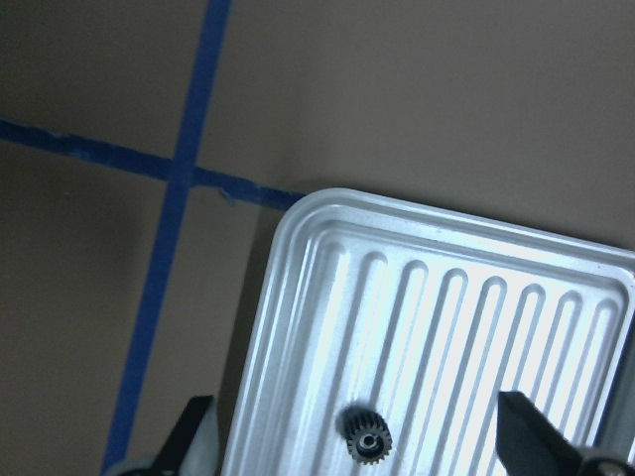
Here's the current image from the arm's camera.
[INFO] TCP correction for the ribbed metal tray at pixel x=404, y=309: right: 2.9cm and up: 1.6cm
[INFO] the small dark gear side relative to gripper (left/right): right
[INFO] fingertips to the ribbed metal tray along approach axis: 6.5cm
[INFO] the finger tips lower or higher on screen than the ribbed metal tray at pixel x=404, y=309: lower
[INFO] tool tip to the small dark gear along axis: 6.0cm
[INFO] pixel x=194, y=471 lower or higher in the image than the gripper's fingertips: lower
